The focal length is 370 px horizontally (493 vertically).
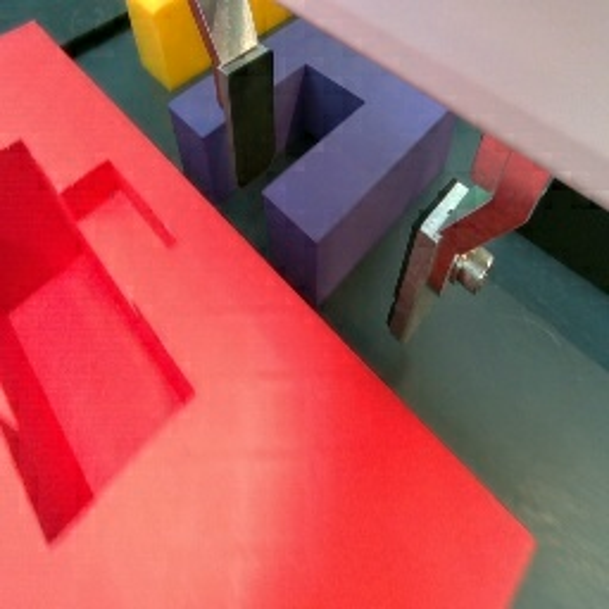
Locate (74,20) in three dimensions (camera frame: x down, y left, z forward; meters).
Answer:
(-0.150, 0.155, 0.257)

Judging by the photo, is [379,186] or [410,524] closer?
[410,524]

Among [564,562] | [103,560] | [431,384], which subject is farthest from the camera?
[431,384]

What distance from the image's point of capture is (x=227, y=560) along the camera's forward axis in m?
0.067

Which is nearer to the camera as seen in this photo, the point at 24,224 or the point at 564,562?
the point at 564,562

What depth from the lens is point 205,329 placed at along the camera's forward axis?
0.294 feet

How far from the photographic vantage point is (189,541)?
0.225 feet

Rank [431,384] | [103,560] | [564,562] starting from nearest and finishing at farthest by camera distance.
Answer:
[103,560] → [564,562] → [431,384]

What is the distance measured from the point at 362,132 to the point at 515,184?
83 millimetres

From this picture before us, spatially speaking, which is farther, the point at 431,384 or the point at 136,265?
the point at 431,384

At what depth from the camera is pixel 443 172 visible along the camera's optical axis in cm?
19.3

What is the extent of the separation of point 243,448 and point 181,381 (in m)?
0.029

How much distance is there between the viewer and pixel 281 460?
0.075m

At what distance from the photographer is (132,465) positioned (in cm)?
7.5

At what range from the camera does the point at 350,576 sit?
65mm

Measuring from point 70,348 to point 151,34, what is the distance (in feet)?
0.513

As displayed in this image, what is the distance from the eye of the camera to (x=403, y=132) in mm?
161

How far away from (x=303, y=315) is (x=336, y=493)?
3.2cm

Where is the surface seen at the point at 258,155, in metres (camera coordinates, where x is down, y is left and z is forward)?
(-0.055, 0.019, 0.181)

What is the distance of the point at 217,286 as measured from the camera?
0.095 m

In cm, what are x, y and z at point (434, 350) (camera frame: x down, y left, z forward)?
(1.3, -5.4, 14.6)

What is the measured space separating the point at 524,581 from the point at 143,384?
0.132 metres
